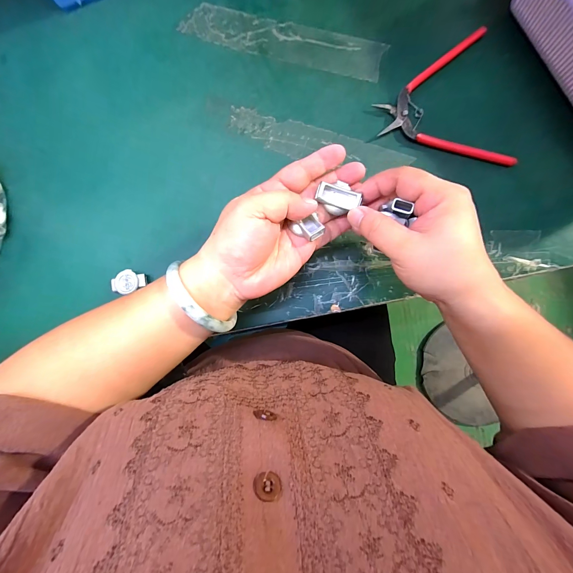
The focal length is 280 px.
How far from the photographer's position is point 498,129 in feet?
0.973

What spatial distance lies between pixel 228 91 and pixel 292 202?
8.25 inches

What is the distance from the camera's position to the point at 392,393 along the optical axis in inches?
7.71

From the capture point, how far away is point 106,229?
31.5 centimetres

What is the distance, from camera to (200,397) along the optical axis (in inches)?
6.96

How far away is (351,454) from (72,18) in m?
0.530

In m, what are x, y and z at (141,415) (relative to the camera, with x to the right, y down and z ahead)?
(-0.087, 0.077, 0.167)

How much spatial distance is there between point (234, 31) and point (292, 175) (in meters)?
0.231

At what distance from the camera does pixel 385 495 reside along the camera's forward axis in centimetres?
13.9

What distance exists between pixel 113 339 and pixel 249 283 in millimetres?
102

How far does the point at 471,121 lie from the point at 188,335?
0.360 m

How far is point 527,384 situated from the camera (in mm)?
209

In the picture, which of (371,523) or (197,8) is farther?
(197,8)

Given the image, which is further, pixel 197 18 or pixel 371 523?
pixel 197 18

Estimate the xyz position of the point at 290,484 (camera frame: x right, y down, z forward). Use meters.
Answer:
(0.002, 0.101, 0.143)

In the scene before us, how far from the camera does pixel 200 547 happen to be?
0.116 m

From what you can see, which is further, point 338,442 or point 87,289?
point 87,289

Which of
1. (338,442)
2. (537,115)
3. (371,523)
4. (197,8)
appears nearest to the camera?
(371,523)

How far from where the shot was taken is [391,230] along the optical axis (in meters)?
0.200

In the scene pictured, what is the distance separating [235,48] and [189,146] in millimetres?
122

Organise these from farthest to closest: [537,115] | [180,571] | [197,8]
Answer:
[197,8], [537,115], [180,571]

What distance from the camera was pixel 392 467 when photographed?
0.148 m

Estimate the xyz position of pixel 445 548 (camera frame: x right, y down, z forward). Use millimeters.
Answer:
(70, 116, 123)
